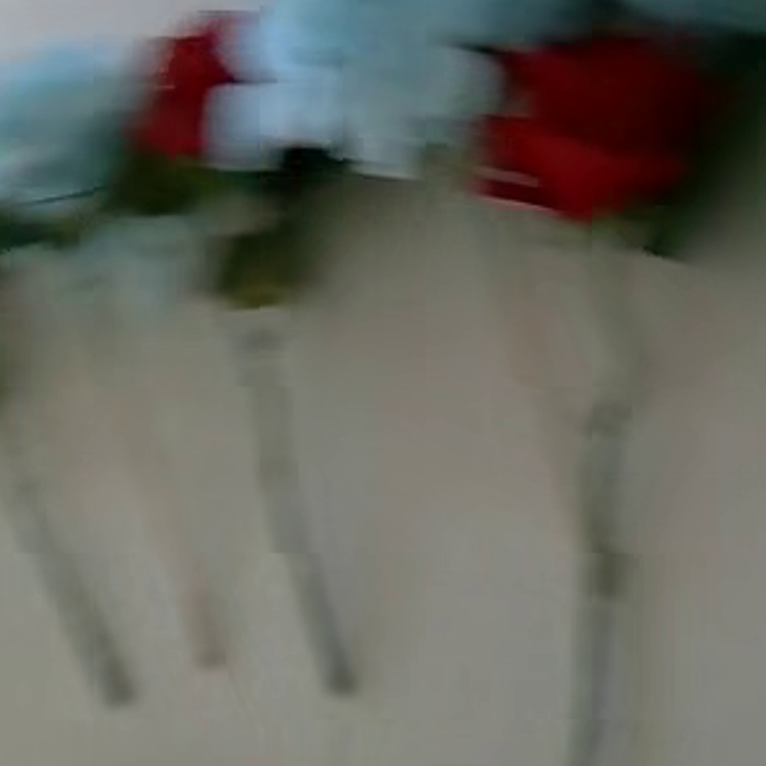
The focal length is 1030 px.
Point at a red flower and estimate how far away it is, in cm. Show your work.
Location: (608, 123)
Opposite edges: (601, 37), (601, 214)
Apparent span = 214 - 37 = 177 px
Real span ≈ 5.9 cm
Depth = focal length × real span / apparent span = 1030 × 5.9 / 177 = 34.3 cm
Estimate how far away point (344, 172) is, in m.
0.48
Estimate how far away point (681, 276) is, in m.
0.39
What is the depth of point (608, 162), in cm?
33.0
